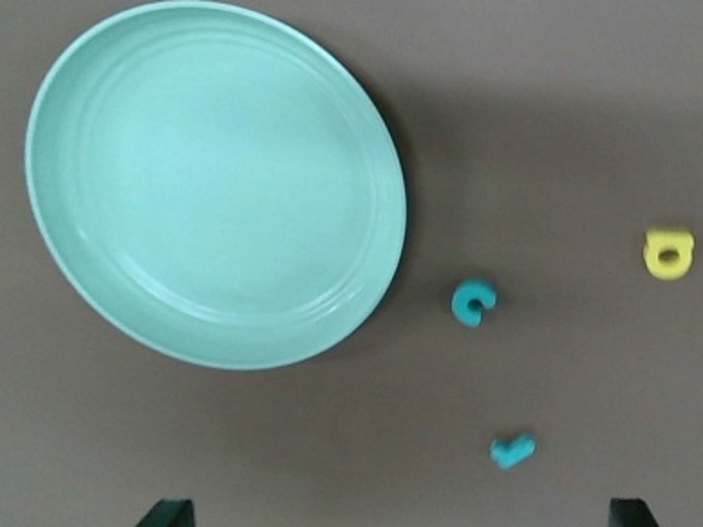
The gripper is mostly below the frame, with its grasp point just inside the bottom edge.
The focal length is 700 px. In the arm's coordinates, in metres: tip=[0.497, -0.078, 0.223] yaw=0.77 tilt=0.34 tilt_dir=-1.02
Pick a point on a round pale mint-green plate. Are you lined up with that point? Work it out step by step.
Round pale mint-green plate: pixel (215, 174)
Going straight down, the gripper lands at: (460, 191)
Error right in the picture ≈ -0.132 m
Error up in the picture ≈ 0.011 m
Picture right, in the arm's axes = (cos(yaw), sin(yaw)) = (cos(0.77), sin(0.77)) = (0.718, 0.696)
Picture up, in the arm's axes = (-sin(yaw), cos(yaw)) = (-0.696, 0.718)
Move = error right · picture right + error up · picture up = -0.132 · (0.718, 0.696) + 0.011 · (-0.696, 0.718) = (-0.102, -0.084) m
Target = tip + move = (0.497, -0.078) + (-0.102, -0.084) = (0.395, -0.162) m
Length of the move = √((-0.102)² + (-0.084)²) = 0.132 m
Lined up (within 0.02 m)? 0.132 ≥ 0.02, so no
